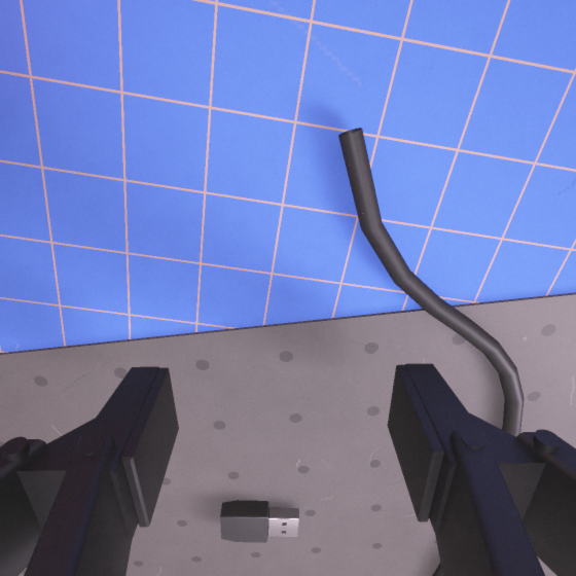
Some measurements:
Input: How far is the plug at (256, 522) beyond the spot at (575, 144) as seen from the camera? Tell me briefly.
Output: Something like 56 millimetres.
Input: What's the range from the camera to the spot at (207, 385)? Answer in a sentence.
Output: The camera is 129 millimetres from the spot at (207, 385).
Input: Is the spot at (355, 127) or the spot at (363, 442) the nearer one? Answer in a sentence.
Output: It's the spot at (355, 127).
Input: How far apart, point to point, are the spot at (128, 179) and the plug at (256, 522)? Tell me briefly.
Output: Somewhere around 131 millimetres.
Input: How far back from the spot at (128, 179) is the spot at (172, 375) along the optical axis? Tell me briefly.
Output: About 28 millimetres.
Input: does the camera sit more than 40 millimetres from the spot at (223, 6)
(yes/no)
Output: yes
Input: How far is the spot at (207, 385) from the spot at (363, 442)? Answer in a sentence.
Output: My estimate is 60 millimetres.
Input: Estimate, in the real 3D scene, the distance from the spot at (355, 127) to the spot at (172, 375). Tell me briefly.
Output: Roughly 92 millimetres.
